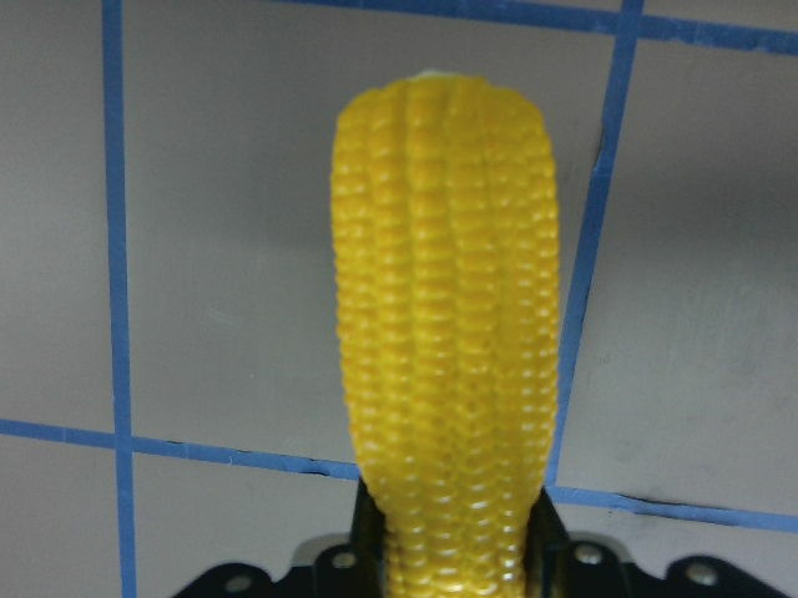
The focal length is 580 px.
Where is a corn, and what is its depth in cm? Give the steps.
Position in the image: (447, 246)
Edges: (339, 335), (556, 335)
Span in the image = 556 − 339 = 217 px
True span ≈ 4.3 cm
Distance from the camera = focal length × true span ÷ span in the image = 580 × 4.3 ÷ 217 = 11.5 cm
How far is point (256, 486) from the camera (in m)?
0.329
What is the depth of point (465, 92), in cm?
10.9
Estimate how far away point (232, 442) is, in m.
0.322
